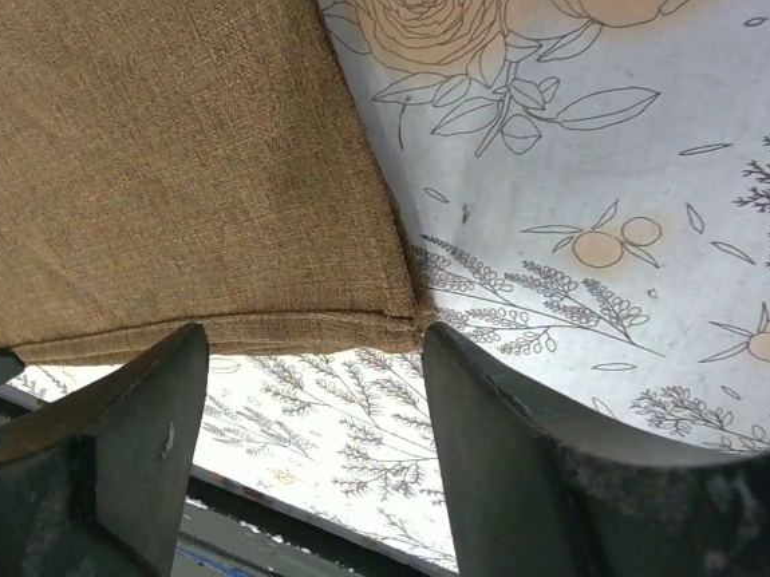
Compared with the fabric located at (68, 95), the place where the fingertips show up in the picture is lower.
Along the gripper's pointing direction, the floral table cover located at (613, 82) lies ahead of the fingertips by 2.8 cm.
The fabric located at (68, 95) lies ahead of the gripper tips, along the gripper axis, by 8.0 cm.
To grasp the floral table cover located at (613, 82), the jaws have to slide right.
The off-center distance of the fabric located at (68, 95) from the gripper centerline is 8.0 cm left.
